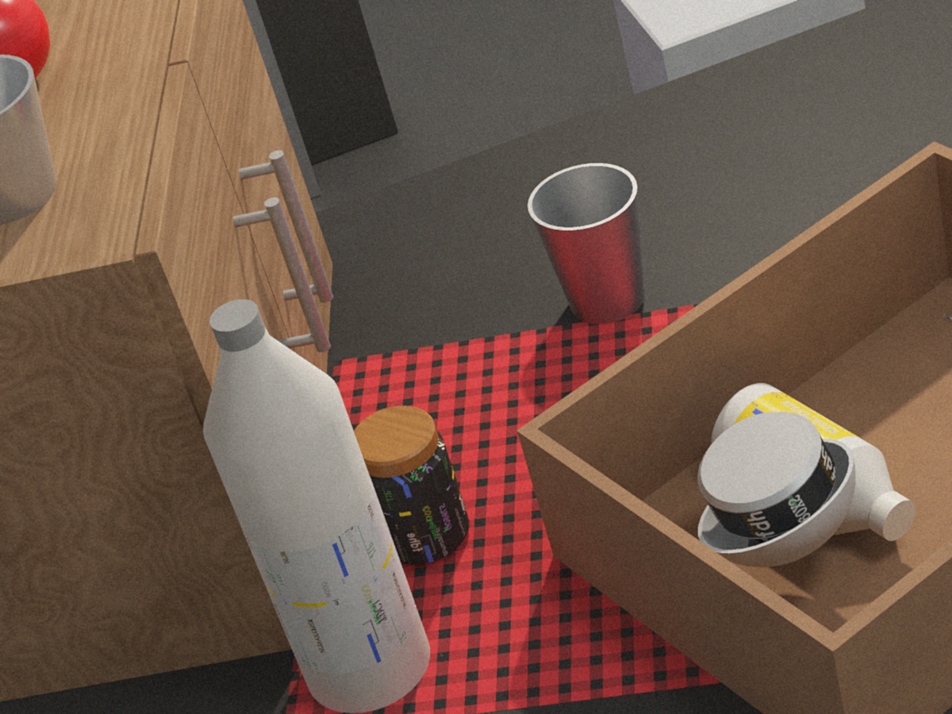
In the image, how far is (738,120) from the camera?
6.106 feet

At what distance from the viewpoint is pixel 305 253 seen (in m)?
1.582

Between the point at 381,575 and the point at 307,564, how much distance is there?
2.30 inches

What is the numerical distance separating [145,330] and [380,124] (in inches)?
89.01

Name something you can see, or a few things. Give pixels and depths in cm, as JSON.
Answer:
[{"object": "bottle", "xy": [312, 518], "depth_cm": 131.5}, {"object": "can", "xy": [766, 474], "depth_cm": 134.9}]

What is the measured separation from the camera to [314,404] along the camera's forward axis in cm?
129.0

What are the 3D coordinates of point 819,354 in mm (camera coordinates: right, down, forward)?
(253, -2, 1570)

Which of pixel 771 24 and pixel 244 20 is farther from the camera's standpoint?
pixel 771 24

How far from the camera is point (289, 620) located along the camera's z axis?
1.385 metres

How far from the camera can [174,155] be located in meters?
1.362

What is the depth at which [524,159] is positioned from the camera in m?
1.892

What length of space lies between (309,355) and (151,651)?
0.289 m

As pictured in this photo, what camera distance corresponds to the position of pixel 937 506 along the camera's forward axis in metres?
1.444

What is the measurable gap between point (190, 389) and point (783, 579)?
0.416 meters

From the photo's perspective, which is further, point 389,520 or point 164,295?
point 389,520

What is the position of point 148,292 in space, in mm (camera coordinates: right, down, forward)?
(-200, -39, 1296)

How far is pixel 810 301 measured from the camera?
1539mm

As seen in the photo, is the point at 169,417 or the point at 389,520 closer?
the point at 169,417
